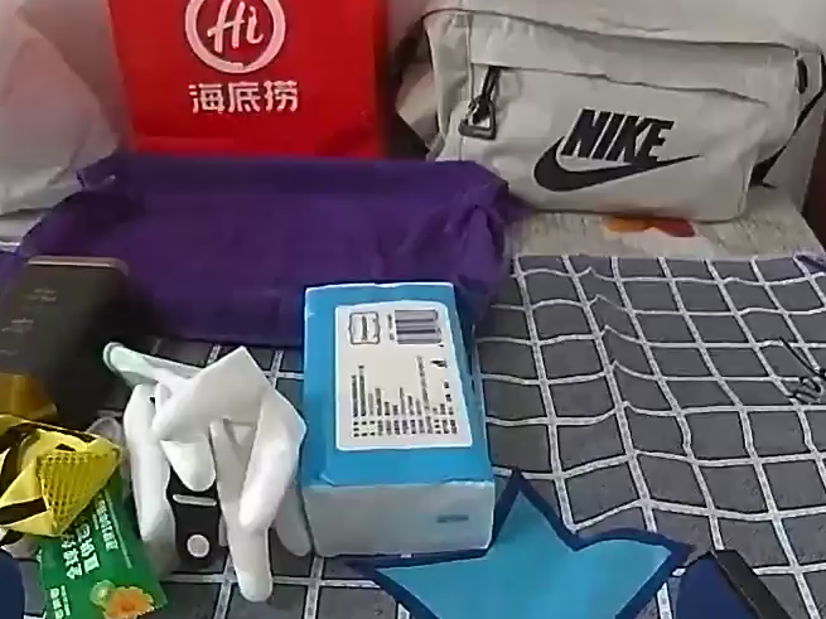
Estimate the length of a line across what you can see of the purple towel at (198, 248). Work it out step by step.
Real size ≈ 36.1 cm
Edge pixels: (21, 243), (505, 258)
Apparent size = √((505 - 21)² + (258 - 243)²) = 484 px
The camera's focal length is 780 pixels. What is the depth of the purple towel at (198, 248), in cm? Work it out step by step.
Depth = focal length · real size / apparent size = 780 · 36.1 / 484 = 58.2 cm
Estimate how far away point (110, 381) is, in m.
0.48
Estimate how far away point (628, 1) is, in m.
0.68
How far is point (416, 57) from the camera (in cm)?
67.8
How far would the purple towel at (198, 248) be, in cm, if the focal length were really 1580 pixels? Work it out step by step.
Depth = focal length · real size / apparent size = 1580 · 36.1 / 484 = 117.8 cm
